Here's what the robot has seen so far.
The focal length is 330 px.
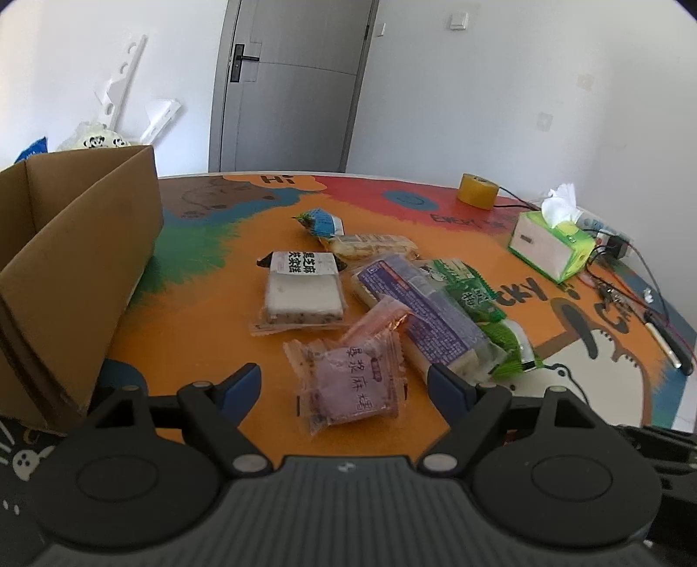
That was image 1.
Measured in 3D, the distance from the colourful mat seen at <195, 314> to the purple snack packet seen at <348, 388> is 12.7 centimetres.
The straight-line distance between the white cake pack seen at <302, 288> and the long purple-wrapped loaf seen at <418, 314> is 8.0 centimetres.
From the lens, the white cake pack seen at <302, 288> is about 22.1 centimetres away.
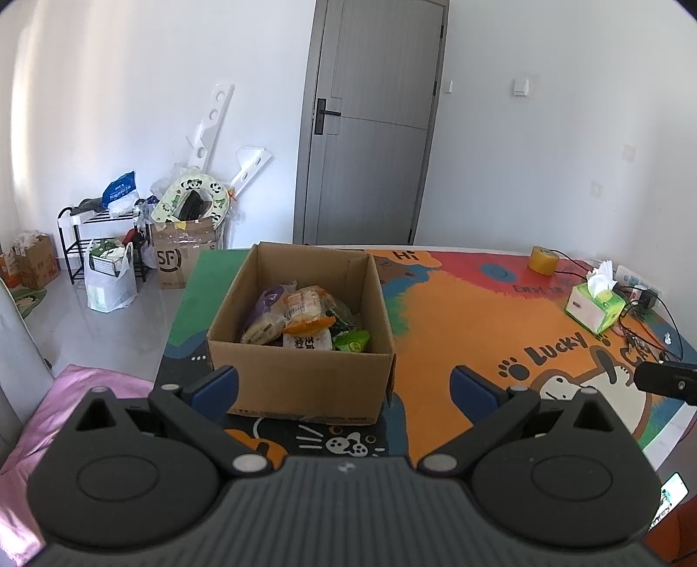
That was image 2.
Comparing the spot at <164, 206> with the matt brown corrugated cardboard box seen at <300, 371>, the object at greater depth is the spot at <164, 206>.
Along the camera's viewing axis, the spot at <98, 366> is 116.6 centimetres out.
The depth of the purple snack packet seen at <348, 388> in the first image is 15.7 centimetres.
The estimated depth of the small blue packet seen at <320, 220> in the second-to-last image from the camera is 31.3 centimetres.
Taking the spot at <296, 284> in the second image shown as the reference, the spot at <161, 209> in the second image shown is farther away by 104.8 centimetres.
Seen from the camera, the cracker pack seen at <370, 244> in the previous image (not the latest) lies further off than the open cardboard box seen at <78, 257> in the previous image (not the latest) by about 17.7 centimetres.
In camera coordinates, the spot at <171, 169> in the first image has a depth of 159.1 centimetres.
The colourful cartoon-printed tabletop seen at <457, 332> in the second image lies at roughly 47.3 centimetres from the camera.
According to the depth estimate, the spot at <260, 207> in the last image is 197.3 centimetres from the camera.
